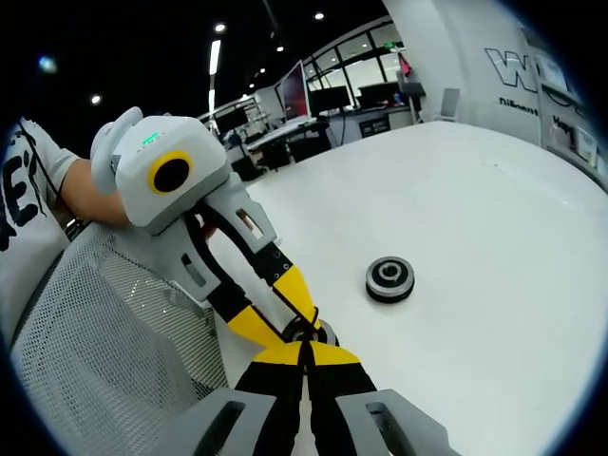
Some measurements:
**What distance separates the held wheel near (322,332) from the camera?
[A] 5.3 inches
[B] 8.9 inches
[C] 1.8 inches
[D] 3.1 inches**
A

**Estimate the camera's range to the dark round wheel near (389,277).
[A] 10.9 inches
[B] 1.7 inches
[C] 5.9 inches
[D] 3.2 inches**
C

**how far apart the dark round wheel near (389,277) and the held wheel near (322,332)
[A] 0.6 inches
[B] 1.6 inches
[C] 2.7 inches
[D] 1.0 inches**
C

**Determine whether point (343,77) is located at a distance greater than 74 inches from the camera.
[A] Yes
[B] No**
A

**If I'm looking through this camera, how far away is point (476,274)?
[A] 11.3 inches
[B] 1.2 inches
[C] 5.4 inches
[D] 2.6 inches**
C

